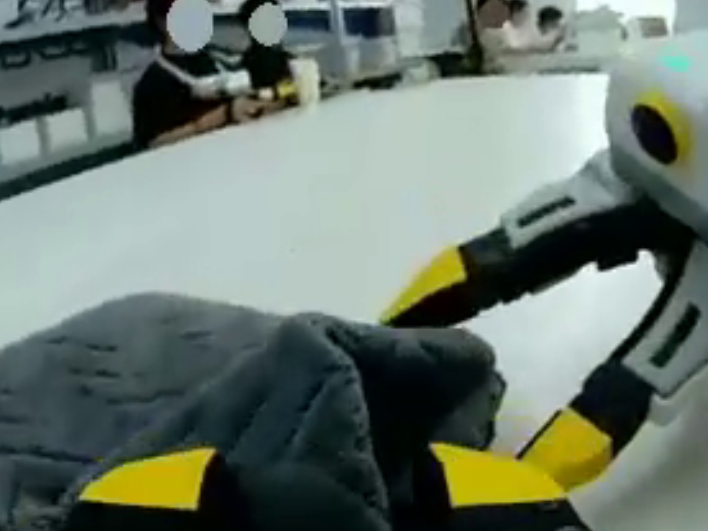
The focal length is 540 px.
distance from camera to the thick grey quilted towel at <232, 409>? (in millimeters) Depth: 148 millimeters.
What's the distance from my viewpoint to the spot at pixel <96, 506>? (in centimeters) Depth: 8.4 centimeters.
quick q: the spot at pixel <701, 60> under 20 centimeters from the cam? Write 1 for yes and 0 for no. 1
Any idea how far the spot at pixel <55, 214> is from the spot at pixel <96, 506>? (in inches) Around 31.6 inches.
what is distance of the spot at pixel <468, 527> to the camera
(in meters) The camera is 0.085 meters from the spot at pixel <468, 527>.
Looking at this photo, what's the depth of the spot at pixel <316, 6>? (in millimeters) 3366 millimeters from the camera.
